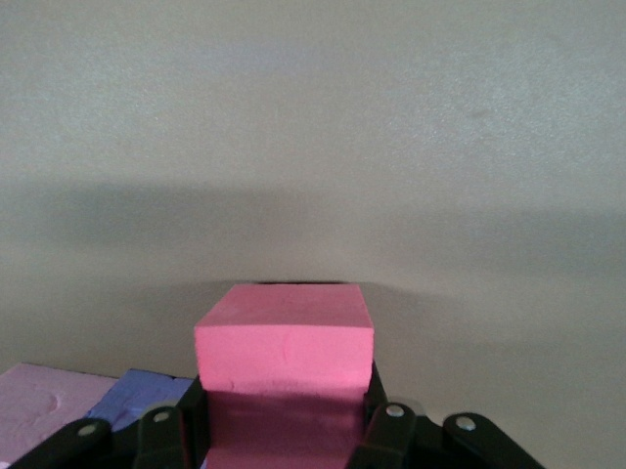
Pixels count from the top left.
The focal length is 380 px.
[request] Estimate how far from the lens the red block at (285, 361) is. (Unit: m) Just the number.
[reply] 0.122
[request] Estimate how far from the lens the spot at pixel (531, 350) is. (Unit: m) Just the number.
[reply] 0.195
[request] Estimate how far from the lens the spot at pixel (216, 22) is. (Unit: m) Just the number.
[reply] 0.172
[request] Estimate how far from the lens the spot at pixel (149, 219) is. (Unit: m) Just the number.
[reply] 0.192
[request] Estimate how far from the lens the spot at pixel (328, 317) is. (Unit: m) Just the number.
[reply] 0.130
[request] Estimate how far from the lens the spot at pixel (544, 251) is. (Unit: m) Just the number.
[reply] 0.185
